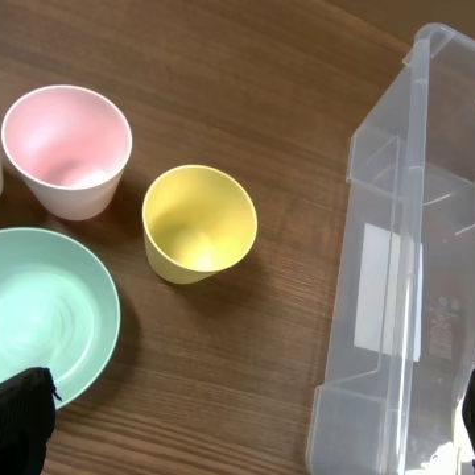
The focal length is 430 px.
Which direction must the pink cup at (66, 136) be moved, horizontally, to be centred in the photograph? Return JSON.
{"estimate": "right"}
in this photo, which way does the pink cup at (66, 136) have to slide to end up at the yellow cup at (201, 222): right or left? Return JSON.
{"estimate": "right"}
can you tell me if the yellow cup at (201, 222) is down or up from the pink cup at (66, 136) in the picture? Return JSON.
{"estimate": "down"}
